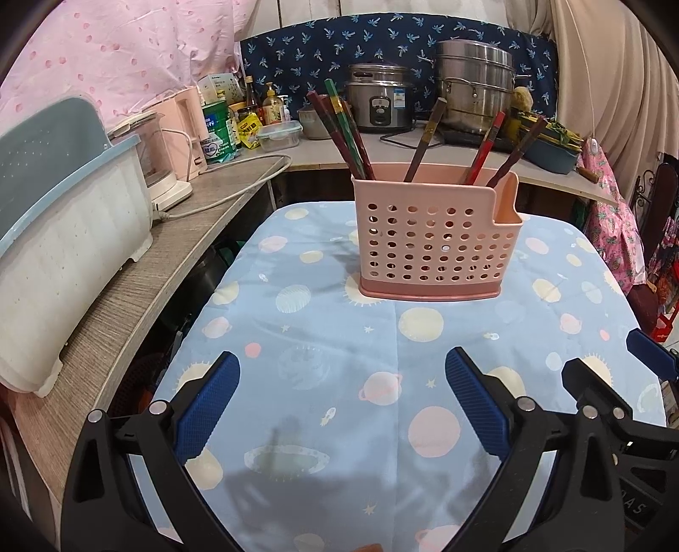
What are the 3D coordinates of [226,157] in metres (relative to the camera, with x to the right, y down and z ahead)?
(-0.355, -0.372, 0.707)

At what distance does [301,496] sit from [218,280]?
0.506 meters

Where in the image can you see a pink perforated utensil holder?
(435, 238)

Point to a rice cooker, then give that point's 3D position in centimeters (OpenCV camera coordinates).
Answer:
(380, 102), at (13.4, -57.1, 71.4)

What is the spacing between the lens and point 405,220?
240mm

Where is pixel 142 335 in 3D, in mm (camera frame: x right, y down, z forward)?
(-222, 67, 228)

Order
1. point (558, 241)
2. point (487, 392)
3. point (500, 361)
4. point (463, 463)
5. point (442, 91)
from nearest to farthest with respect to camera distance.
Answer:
point (487, 392) < point (463, 463) < point (500, 361) < point (558, 241) < point (442, 91)

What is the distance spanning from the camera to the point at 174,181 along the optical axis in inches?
18.76

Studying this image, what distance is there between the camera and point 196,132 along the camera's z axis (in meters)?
0.502

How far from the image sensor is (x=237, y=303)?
326 millimetres

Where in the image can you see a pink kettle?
(187,127)

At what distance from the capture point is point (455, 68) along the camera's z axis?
541 millimetres

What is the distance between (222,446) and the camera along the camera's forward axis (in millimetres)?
189

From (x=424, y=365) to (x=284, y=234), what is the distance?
0.309 metres

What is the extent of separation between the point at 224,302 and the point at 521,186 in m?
0.854

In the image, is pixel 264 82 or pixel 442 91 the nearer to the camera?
pixel 442 91

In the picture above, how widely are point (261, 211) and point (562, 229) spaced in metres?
0.730

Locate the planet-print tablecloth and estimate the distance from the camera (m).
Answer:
(340, 352), 0.260 m

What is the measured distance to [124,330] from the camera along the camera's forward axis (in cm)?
21.8

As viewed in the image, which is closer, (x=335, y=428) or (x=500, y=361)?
(x=335, y=428)

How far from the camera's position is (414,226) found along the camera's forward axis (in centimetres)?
24.2
